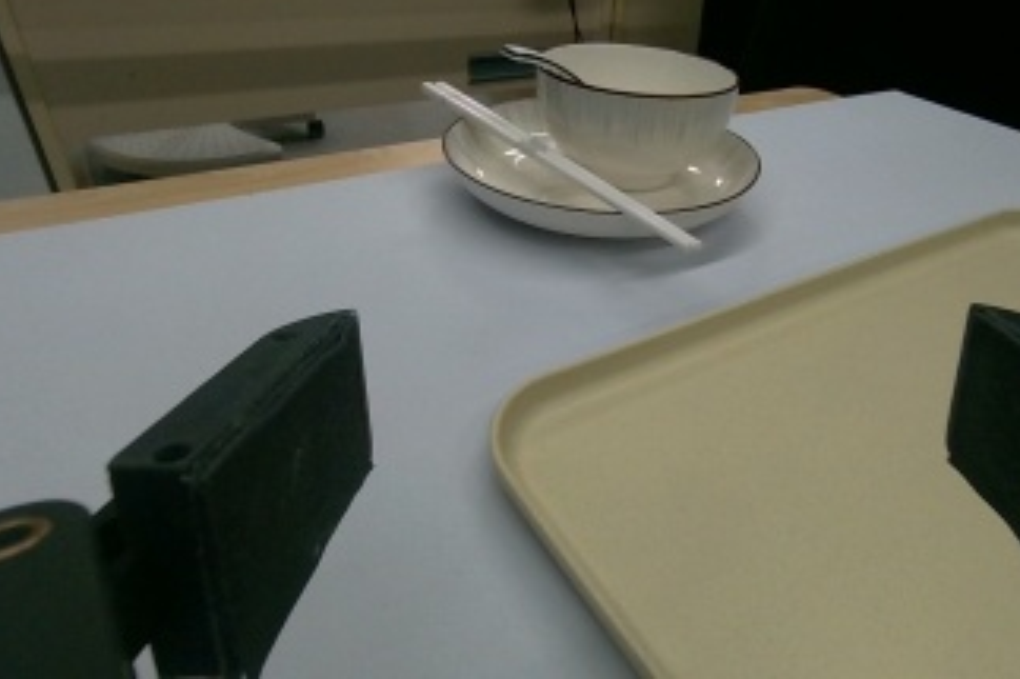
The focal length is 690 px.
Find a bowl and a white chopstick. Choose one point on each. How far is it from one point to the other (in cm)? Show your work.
Bowl: at (636, 118), depth ≈ 34.5 cm
White chopstick: at (557, 165), depth ≈ 34.6 cm
Offset in the image plane ≈ 4.6 cm
Depth offset = 34.6 - 34.5 = 0.1 cm
Distance = sqrt(offset in the image plane^2 + depth offset^2) = sqrt(4.6^2 + 0.1^2) = 4.6 cm
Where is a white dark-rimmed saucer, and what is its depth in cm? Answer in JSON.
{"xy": [551, 206], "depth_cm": 32.1}
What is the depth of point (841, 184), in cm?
45.4
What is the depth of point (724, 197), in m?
0.35
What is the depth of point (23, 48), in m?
1.05
